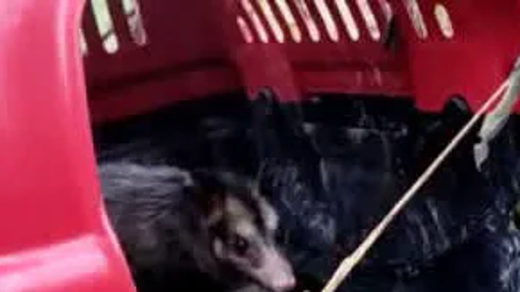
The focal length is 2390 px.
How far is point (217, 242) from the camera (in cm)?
259.2
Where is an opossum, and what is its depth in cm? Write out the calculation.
Pixel: (194, 226)
Edge pixels: (101, 190), (291, 266)
Size in pixels = sqrt((291 - 101)^2 + (266 - 190)^2) = 205 px
True size ≈ 21.3 cm
Depth = focal length * true size / size in pixels = 2390 * 21.3 / 205 = 248.3 cm
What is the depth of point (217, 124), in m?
2.459
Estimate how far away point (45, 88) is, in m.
1.624
